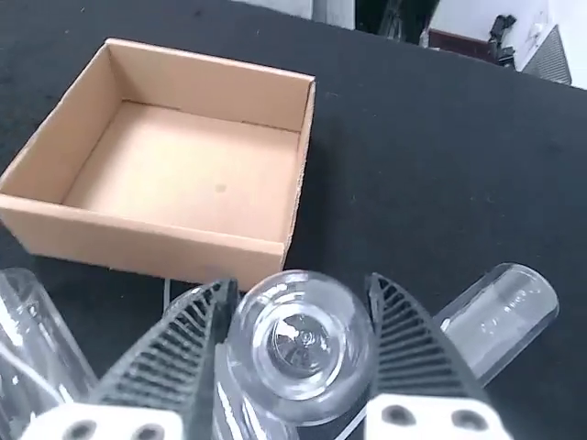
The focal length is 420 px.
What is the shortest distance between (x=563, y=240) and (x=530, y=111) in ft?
0.449

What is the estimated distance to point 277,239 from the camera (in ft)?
0.914

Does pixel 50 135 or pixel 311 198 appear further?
pixel 311 198

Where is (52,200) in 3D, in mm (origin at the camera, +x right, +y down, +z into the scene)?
(-150, -9, 265)

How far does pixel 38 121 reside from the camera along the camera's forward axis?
1.050 ft

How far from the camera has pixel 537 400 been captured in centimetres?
23.7

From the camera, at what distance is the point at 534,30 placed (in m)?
1.411

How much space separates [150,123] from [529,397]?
0.315 meters

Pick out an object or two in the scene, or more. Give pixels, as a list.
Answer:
- clear held bottle (298, 344)

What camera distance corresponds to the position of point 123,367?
8.8 cm

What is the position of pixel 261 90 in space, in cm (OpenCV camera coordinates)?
(-2.0, -9.5, 31.6)

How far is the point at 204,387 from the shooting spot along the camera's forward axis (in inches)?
3.62

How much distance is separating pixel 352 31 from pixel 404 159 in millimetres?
169

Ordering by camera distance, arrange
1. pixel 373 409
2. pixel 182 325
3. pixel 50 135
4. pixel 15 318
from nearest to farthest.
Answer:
1. pixel 373 409
2. pixel 182 325
3. pixel 15 318
4. pixel 50 135

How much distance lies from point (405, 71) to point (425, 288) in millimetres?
220

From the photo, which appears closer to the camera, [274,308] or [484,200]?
[274,308]

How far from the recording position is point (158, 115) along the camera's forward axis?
33.2cm

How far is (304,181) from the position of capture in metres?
0.308
